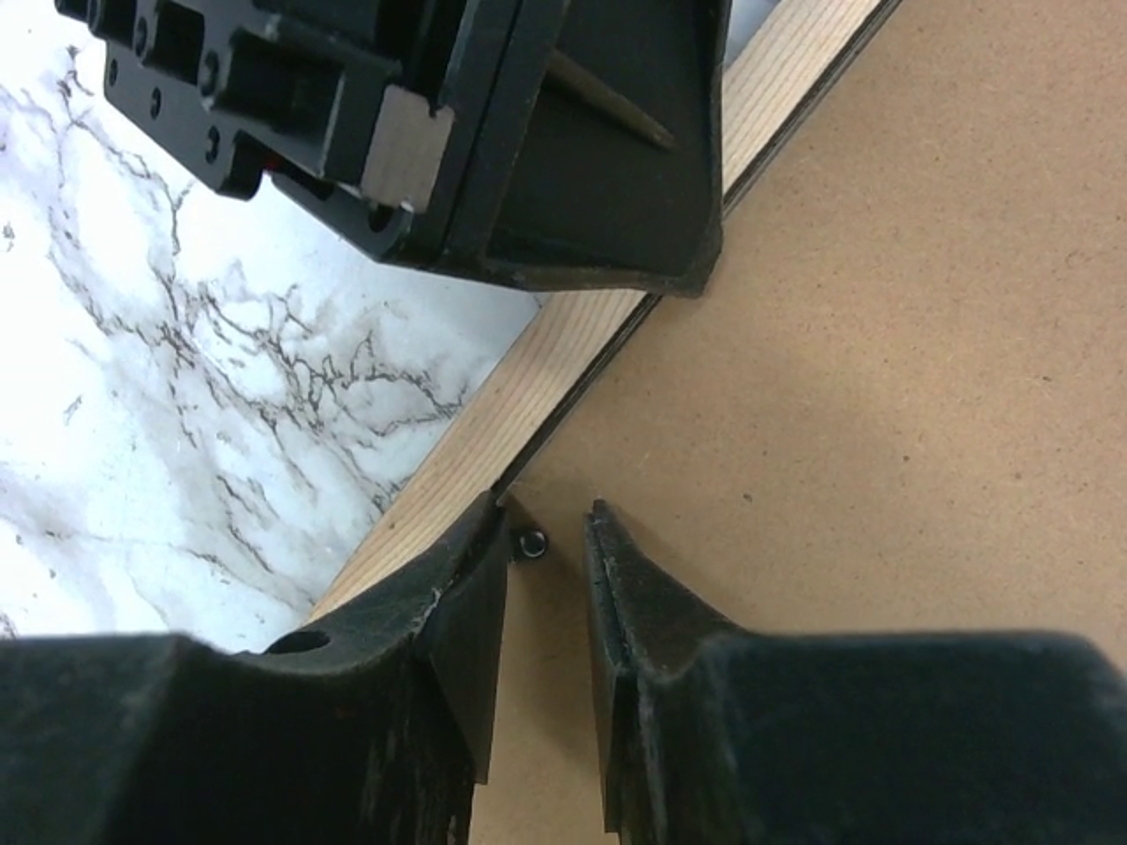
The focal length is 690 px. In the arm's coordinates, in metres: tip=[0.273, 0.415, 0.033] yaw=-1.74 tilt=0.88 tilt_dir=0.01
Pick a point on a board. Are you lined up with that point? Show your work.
Board: pixel (846, 352)
Spot straight below the gripper: (550, 513)
Gap right in the image ≈ 0.063 m
Gap up in the image ≈ 0.034 m
Image right, in the arm's axes = (cos(yaw), sin(yaw)) = (cos(-1.74), sin(-1.74)) = (-0.168, -0.986)
Image up, in the arm's axes = (-sin(yaw), cos(yaw)) = (0.986, -0.168)
Move = gap right · image right + gap up · image up = 0.063 · (-0.168, -0.986) + 0.034 · (0.986, -0.168) = (0.023, -0.068) m
New position = tip + move = (0.273, 0.415) + (0.023, -0.068) = (0.296, 0.347) m
Length of the move = √(0.023² + (-0.068)²) = 0.072 m
Lined up (within 0.02 m)? 0.072 ≥ 0.02, so no
